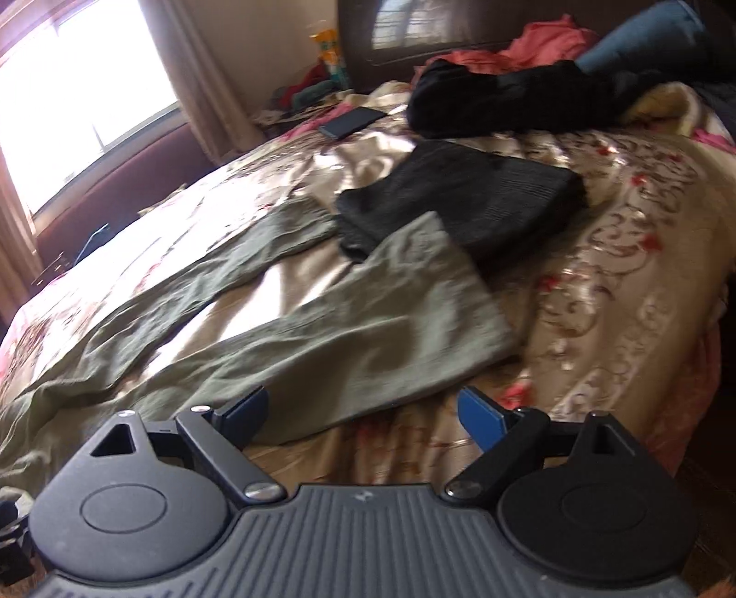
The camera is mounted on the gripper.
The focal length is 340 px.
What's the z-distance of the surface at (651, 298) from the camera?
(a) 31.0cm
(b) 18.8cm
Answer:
(b)
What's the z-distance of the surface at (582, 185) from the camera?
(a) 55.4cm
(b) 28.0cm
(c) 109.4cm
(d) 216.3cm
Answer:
(b)
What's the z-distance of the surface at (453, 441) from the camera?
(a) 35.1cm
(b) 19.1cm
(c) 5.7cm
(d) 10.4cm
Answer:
(b)
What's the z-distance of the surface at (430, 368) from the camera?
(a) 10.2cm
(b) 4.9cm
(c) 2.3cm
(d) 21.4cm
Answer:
(d)
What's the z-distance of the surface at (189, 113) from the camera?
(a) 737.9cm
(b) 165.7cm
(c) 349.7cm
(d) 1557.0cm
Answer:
(b)
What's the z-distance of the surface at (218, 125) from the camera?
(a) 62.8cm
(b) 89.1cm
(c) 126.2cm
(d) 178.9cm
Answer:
(d)
